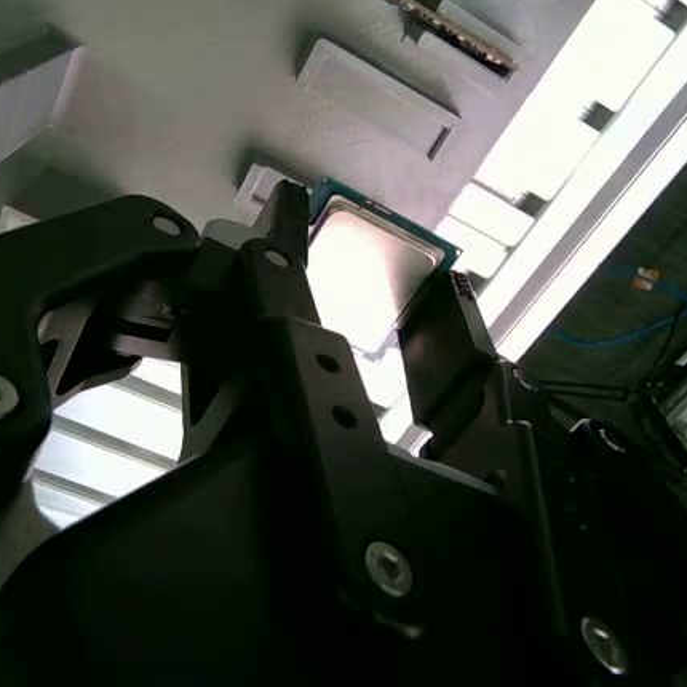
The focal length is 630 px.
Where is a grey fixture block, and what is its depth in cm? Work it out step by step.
Pixel: (333, 72)
Edges: (308, 59), (454, 142)
Apparent span = sqrt((454 - 308)^2 + (142 - 59)^2) = 168 px
Physical span: about 5.7 cm
Depth = focal length * physical span / apparent span = 630 * 5.7 / 168 = 21.4 cm
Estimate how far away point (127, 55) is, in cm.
21.5
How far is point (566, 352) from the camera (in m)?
1.36
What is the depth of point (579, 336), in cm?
134.1
